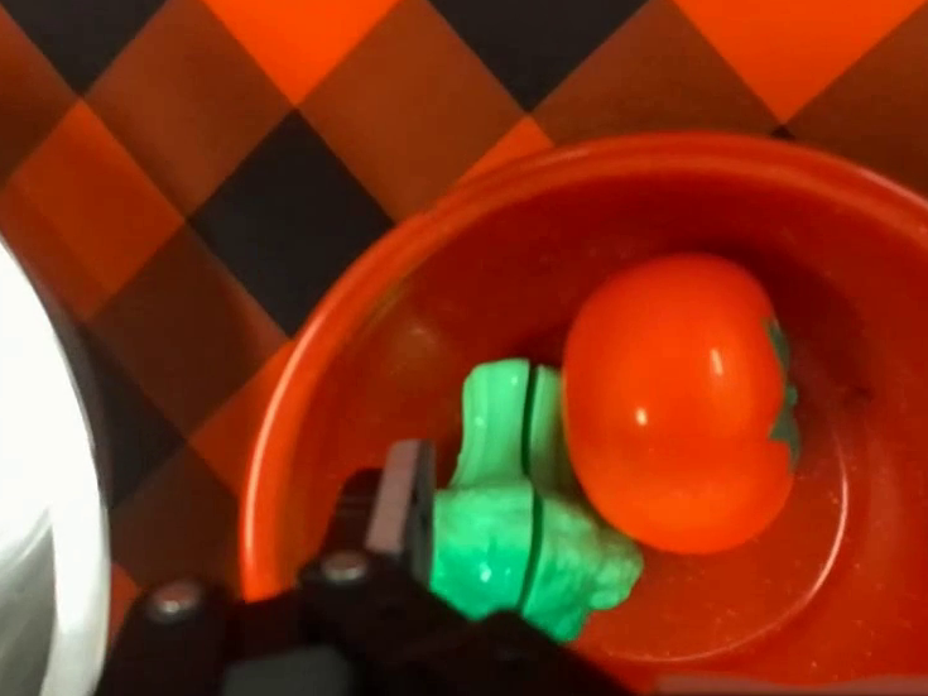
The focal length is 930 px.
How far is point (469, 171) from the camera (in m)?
0.217
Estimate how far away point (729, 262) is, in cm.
18.3
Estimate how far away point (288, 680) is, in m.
0.111
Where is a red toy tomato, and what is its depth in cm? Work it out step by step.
Pixel: (673, 369)
Opposite edges: (663, 258), (686, 552)
Size in the image = sqrt((686 - 663)^2 + (552 - 258)^2) = 295 px
Physical size ≈ 5.8 cm
Depth = focal length * physical size / size in the image = 930 * 5.8 / 295 = 18.3 cm
